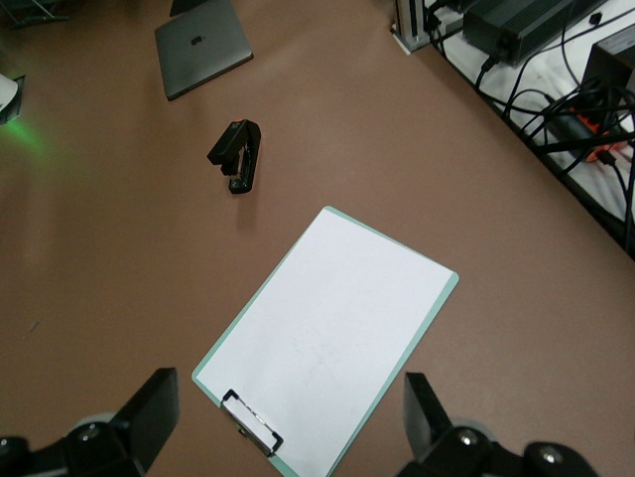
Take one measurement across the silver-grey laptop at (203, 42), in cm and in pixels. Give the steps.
Physical size ≈ 21.1 cm
Opposite edges: (159, 65), (240, 24)
Apparent size = √((240 − 159)² + (65 − 24)²) = 91 px
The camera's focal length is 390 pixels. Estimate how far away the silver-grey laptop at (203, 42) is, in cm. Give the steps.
Distance from the camera = focal length × physical size ÷ apparent size = 390 × 21.1 ÷ 91 = 90.4 cm
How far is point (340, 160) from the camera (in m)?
0.620
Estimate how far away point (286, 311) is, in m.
0.520
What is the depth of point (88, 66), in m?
1.024
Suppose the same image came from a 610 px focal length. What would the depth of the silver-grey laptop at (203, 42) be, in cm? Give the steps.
Distance from the camera = focal length × physical size ÷ apparent size = 610 × 21.1 ÷ 91 = 141.4 cm
